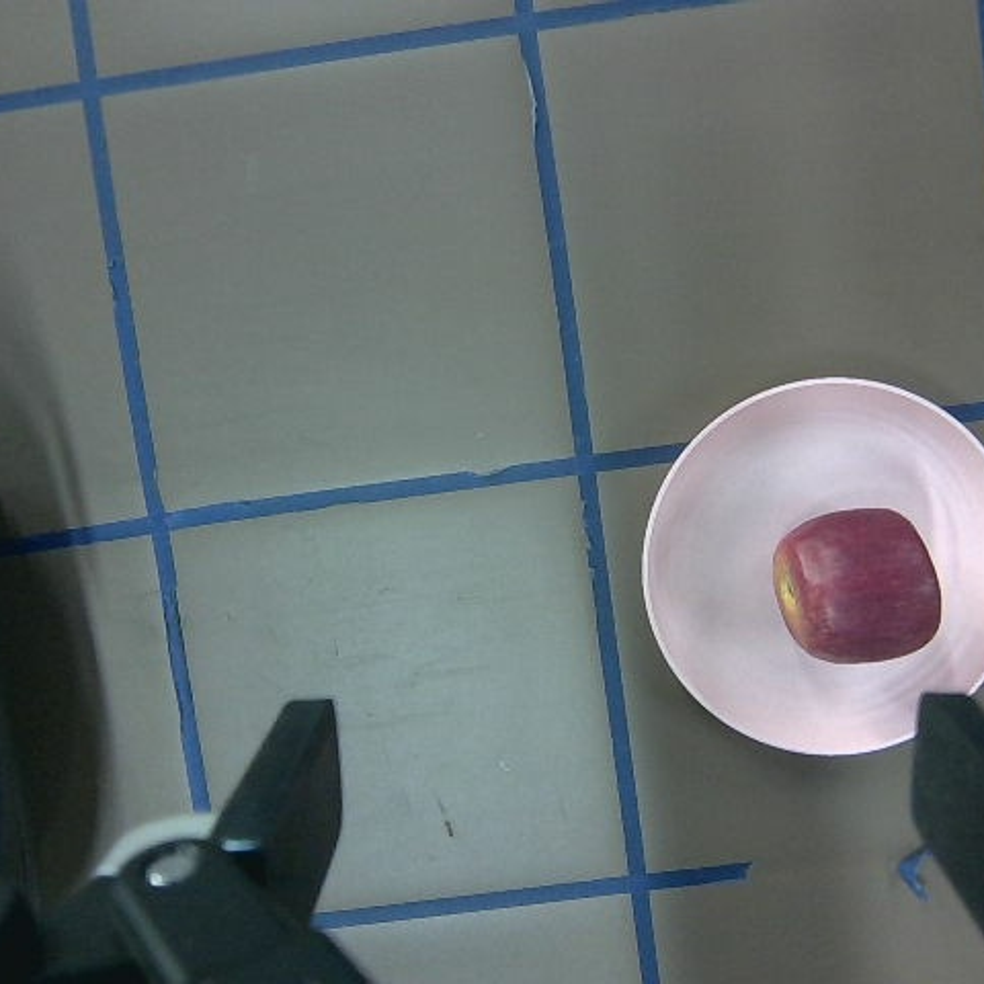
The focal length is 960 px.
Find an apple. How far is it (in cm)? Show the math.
Position in the image: (862, 587)
Opposite edges: (777, 603), (936, 571)
Apparent size = sqrt((936 - 777)^2 + (603 - 571)^2) = 162 px
Physical size ≈ 7.7 cm
Depth = focal length * physical size / apparent size = 960 * 7.7 / 162 = 45.6 cm
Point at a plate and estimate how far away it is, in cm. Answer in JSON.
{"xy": [745, 657], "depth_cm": 51.9}
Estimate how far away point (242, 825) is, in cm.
10.9
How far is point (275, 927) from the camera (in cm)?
8.2
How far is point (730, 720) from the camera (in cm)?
50.2
